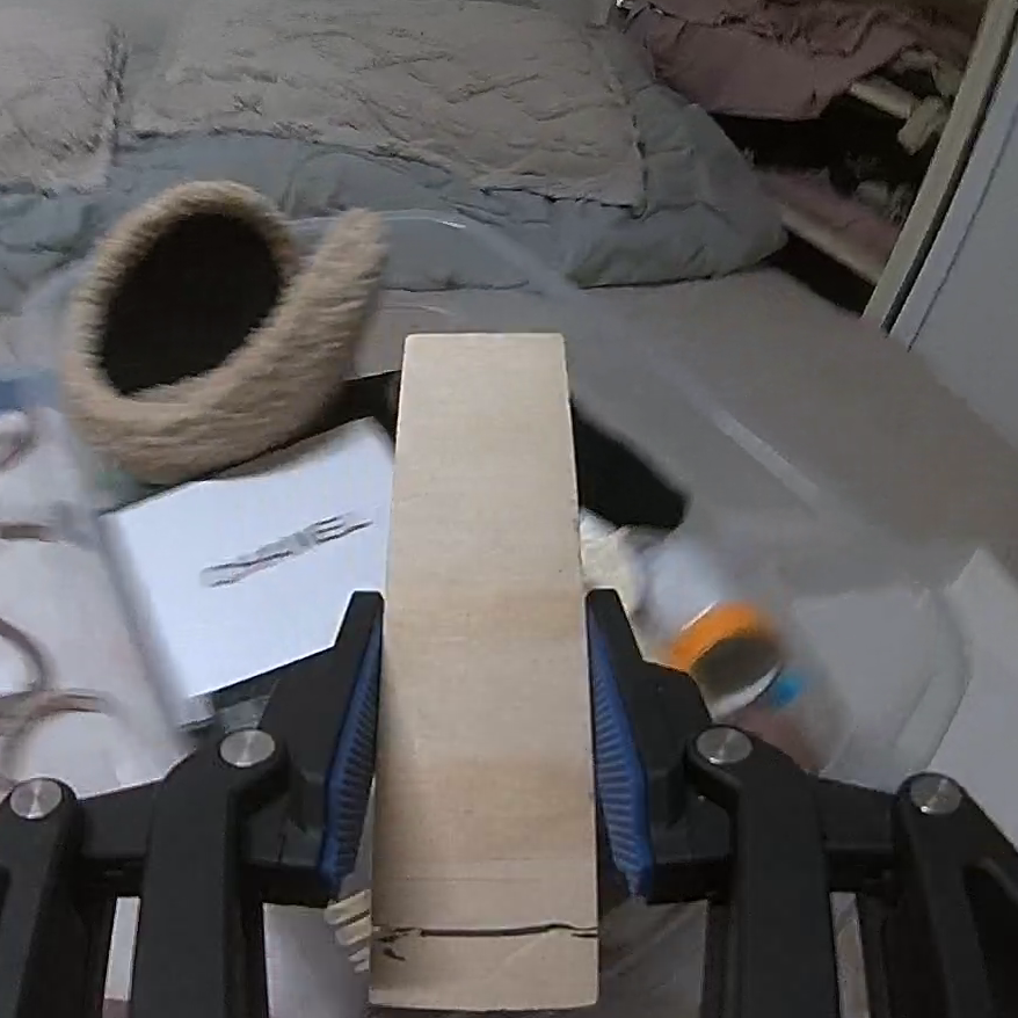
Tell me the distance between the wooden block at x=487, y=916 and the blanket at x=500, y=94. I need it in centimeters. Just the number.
94.3
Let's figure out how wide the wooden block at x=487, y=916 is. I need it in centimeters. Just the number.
3.0
